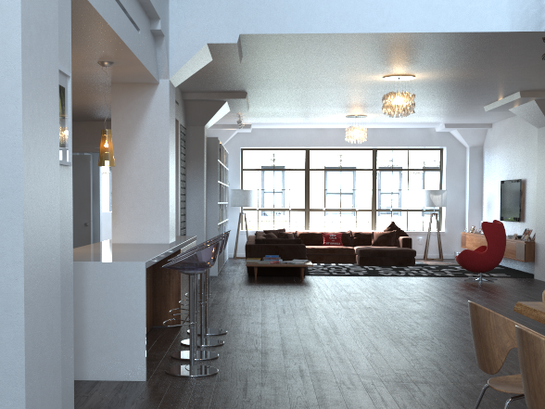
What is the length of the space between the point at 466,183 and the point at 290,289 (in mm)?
8286

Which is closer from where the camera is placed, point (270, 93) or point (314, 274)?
point (270, 93)

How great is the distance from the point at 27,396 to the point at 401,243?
48.4 ft

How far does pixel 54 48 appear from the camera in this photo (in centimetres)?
375

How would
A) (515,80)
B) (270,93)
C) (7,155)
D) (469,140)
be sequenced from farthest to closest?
(469,140) → (270,93) → (515,80) → (7,155)

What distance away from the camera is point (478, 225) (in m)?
18.9

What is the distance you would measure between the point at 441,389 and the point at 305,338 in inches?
86.6

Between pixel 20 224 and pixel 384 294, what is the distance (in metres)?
8.86

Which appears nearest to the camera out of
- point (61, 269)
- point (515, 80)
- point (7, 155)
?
point (7, 155)

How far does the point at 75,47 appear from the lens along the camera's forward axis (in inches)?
255

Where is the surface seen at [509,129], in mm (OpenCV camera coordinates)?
(4731, -1491, 16945)

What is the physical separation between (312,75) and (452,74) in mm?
1856

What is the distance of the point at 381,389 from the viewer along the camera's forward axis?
18.6 ft

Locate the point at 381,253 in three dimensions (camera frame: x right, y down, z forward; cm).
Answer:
(220, 100, 1680)

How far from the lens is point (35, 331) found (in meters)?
3.40

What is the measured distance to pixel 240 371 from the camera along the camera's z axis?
6.21 metres

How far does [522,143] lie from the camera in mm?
16105

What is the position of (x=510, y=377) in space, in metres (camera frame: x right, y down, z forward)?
(1.13, 0.83, 3.97)

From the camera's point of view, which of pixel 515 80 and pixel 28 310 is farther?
pixel 515 80

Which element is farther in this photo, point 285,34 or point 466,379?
point 285,34

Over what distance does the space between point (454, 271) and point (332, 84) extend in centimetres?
525

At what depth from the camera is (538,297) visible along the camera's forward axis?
11.5 metres

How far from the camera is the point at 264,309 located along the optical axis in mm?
9872
